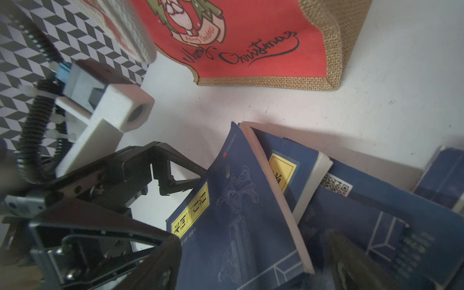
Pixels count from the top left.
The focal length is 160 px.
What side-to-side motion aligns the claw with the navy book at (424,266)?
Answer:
right: 8.4 cm
